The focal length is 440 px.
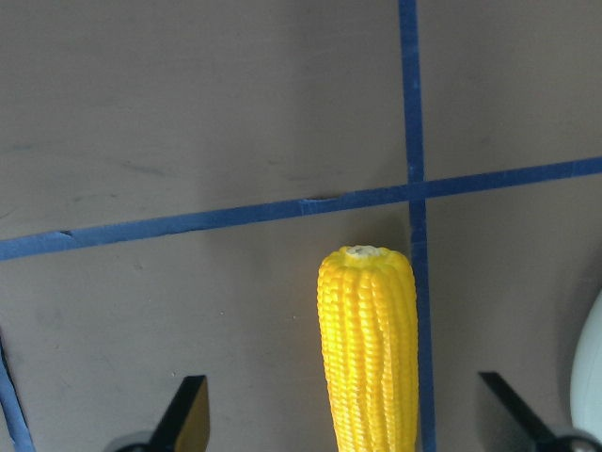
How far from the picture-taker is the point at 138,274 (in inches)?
9.16

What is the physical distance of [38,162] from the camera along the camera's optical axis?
21.3 cm

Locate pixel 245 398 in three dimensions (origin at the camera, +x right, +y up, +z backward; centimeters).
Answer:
(-3.5, -10.3, -25.9)

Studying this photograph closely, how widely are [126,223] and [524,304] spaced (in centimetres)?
24.0

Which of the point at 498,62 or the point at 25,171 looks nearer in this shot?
the point at 25,171

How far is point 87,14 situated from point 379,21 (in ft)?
0.460

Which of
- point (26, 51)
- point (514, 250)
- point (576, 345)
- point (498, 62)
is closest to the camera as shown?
point (26, 51)

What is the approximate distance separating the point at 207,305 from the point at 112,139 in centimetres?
10.0

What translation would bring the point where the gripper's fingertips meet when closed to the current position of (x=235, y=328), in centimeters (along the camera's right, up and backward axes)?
(-5.1, 0.0, -8.8)

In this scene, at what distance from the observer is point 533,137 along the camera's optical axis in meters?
0.248

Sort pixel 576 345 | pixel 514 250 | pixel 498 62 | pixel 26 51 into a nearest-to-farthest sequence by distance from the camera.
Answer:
pixel 26 51 → pixel 498 62 → pixel 514 250 → pixel 576 345

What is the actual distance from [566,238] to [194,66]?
23.7cm

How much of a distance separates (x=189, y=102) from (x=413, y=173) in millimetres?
125

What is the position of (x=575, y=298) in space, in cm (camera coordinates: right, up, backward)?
(17.2, -4.6, -27.6)

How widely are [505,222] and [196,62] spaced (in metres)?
0.194

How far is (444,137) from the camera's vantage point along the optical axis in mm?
240

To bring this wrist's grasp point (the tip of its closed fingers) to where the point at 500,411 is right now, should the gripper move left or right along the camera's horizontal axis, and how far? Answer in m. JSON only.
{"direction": "right", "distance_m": 0.044}

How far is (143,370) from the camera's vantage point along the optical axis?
0.805 feet

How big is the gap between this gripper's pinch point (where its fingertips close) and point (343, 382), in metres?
0.066

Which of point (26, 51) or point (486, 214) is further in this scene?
point (486, 214)

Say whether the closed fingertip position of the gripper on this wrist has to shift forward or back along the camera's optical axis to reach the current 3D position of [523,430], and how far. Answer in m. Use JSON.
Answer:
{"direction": "back", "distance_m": 0.049}

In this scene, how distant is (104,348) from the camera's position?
23.9 centimetres

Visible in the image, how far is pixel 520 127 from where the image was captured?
245mm

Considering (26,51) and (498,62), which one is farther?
(498,62)

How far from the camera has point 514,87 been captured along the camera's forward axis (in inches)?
9.42

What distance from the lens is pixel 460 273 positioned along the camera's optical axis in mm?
261

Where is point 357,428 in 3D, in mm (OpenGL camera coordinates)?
(27, -106, -226)
